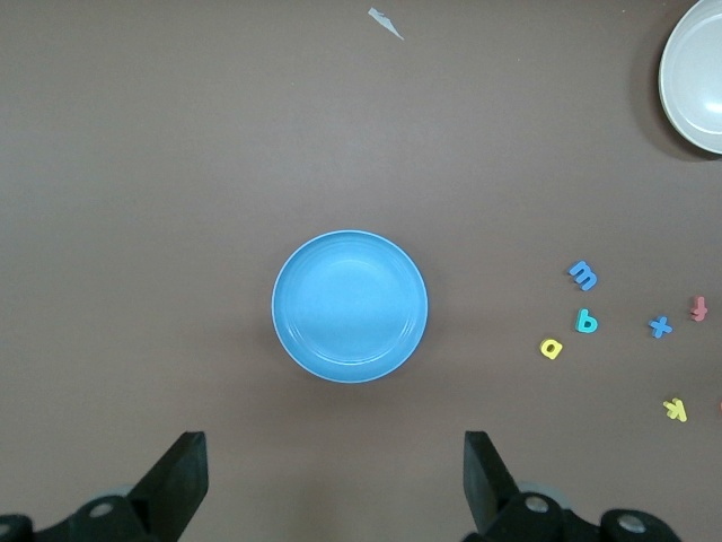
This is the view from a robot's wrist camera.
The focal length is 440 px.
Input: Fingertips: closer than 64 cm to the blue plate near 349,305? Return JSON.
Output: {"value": true}
